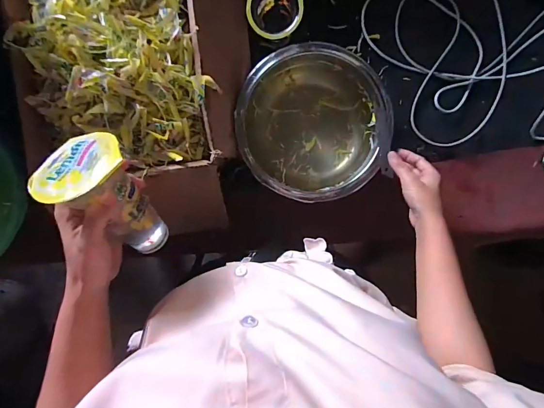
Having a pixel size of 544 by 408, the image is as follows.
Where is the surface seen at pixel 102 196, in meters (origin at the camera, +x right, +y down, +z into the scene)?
(-0.134, -0.006, 0.267)

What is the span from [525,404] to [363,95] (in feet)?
1.37

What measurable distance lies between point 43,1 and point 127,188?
329 mm

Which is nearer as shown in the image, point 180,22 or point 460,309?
point 460,309

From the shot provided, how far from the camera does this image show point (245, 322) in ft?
0.81

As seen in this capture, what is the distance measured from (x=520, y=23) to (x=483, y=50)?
0.220 ft

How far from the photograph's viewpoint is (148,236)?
13.66 inches

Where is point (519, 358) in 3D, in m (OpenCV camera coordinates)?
(0.712, 0.446, 0.973)

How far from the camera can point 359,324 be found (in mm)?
239

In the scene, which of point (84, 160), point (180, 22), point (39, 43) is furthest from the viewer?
point (180, 22)

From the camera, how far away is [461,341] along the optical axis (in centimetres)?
37.2

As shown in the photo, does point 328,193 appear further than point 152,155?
Yes

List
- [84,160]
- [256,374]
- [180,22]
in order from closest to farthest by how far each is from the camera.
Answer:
[256,374] < [84,160] < [180,22]

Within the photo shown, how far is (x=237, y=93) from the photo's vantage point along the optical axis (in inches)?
19.66

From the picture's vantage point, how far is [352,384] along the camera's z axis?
0.20 metres

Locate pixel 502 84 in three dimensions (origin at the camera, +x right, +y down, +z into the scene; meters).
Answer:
(0.370, -0.192, 0.541)

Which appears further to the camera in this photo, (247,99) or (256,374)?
(247,99)

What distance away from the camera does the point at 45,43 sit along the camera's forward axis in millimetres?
413

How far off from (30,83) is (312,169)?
407 millimetres

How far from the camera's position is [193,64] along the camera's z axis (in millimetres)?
446

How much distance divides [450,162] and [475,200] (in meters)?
0.08

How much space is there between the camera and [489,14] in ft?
1.86

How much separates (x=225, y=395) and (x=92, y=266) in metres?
0.16
